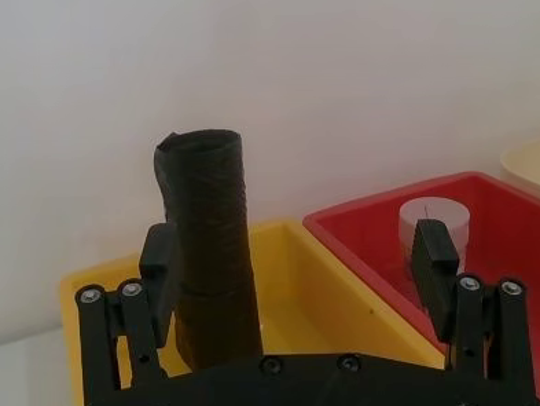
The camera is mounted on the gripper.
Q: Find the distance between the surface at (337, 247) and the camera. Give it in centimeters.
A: 39.5 centimeters
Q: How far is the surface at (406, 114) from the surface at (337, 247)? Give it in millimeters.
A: 168 millimeters
